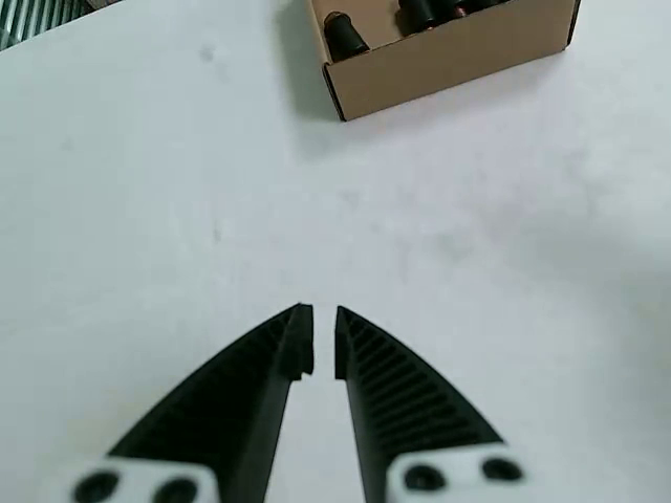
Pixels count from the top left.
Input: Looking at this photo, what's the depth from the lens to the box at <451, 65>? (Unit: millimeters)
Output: 285mm
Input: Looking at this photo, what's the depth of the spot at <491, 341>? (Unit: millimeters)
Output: 225mm
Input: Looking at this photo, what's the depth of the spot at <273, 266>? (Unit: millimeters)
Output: 270mm
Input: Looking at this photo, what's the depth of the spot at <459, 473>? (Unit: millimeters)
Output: 73mm
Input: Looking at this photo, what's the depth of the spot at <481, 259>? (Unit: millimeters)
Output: 243mm
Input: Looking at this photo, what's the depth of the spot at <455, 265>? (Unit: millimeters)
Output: 245mm
